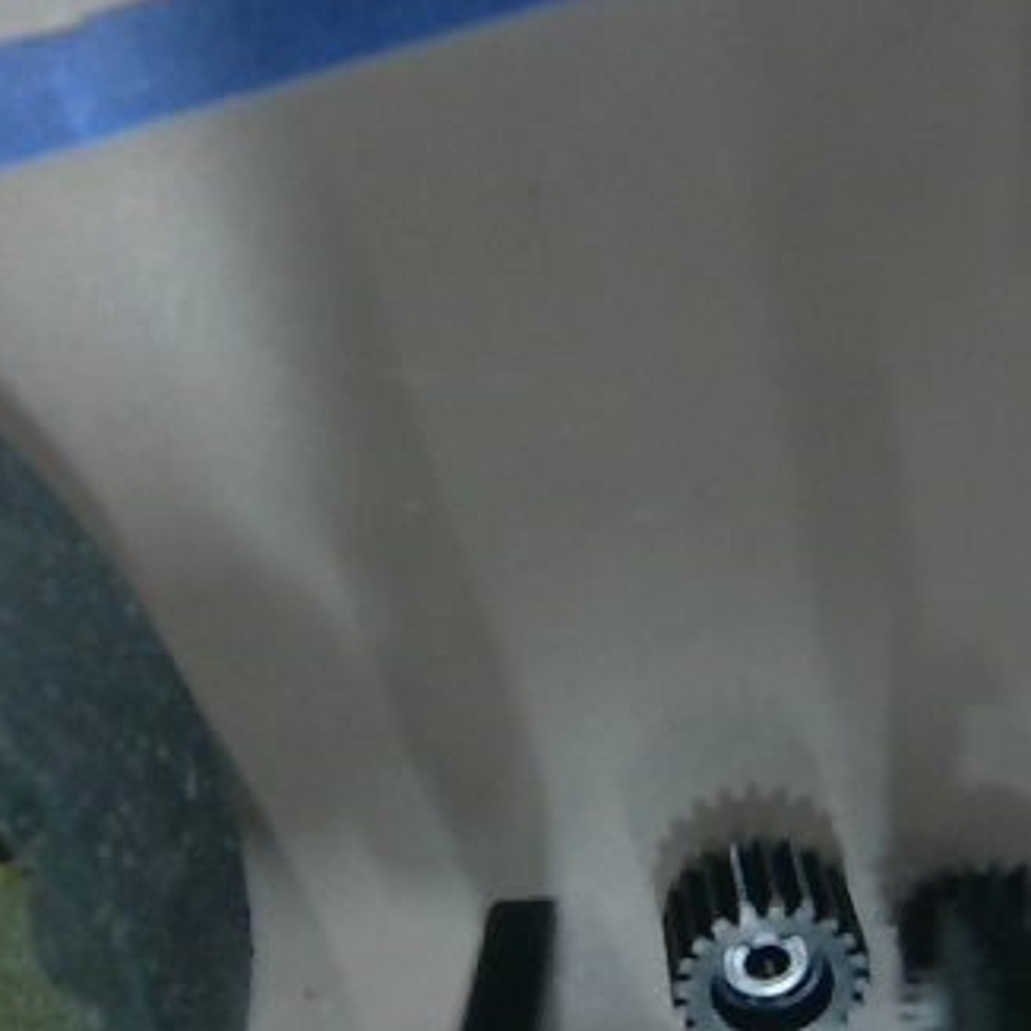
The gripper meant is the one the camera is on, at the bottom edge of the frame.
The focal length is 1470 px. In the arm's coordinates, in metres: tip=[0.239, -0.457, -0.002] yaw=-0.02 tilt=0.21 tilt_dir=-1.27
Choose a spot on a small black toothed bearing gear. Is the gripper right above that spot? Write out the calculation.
Small black toothed bearing gear: at (766, 950)
Going straight down, the gripper lands at: (751, 983)
Offset right in the picture ~ 0.002 m
Offset up in the picture ~ 0.004 m
Picture right, in the arm's axes = (cos(yaw), sin(yaw)) = (cos(-0.02), sin(-0.02)) = (1.000, -0.020)
Picture up, in the arm's axes = (-sin(yaw), cos(yaw)) = (0.020, 1.000)
Move = offset right * picture right + offset up * picture up = 0.002 * (1.000, -0.020) + 0.004 * (0.020, 1.000) = (0.002, 0.004) m
New position = tip + move = (0.239, -0.457) + (0.002, 0.004) = (0.241, -0.453) m
Distance to move = sqrt(0.002**2 + 0.004**2) = 0.004 m
Lined up (within 0.02 m)? 0.004 < 0.02, so yes
